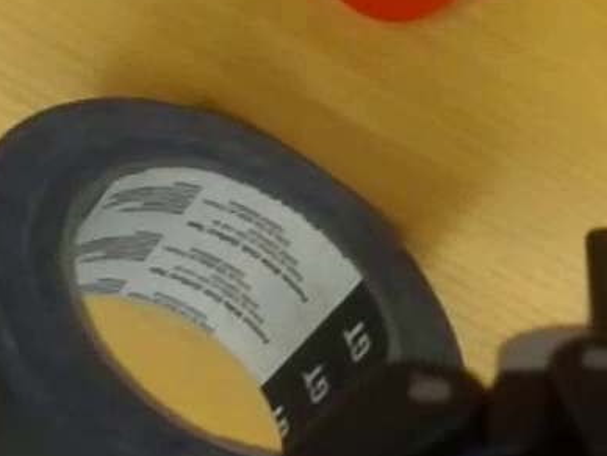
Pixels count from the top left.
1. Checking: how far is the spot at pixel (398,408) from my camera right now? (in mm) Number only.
116
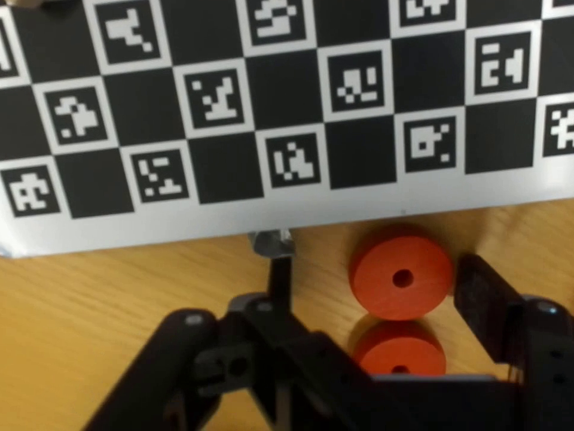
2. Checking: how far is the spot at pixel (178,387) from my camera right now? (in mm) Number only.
91
